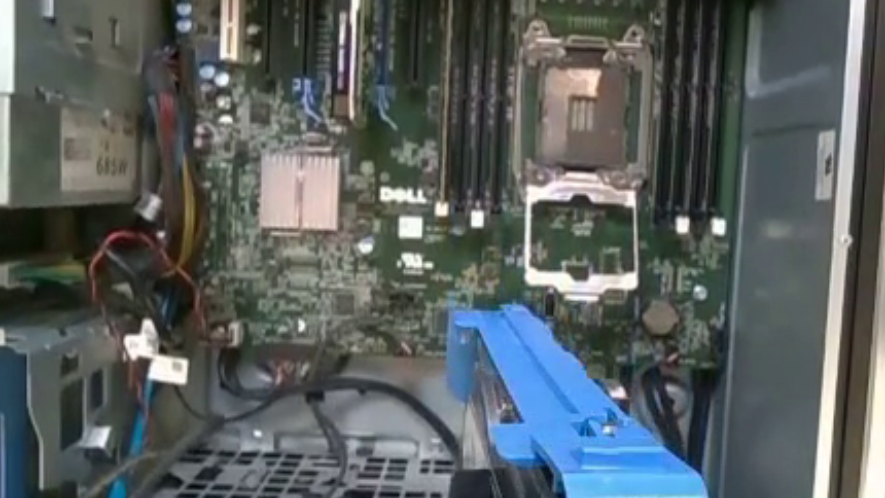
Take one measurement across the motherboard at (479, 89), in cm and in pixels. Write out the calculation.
True span ≈ 31.2 cm
Opposite edges: (193, 74), (740, 103)
Span in pixels = √((740 − 193)² + (103 − 74)²) = 548 px
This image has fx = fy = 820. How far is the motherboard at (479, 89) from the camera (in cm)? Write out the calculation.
Distance from the camera = focal length × true span ÷ span in pixels = 820 × 31.2 ÷ 548 = 46.7 cm
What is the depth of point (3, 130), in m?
0.32
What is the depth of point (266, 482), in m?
0.44
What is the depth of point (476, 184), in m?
0.47
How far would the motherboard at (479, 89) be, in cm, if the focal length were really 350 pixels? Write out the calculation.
Distance from the camera = focal length × true span ÷ span in pixels = 350 × 31.2 ÷ 548 = 19.9 cm
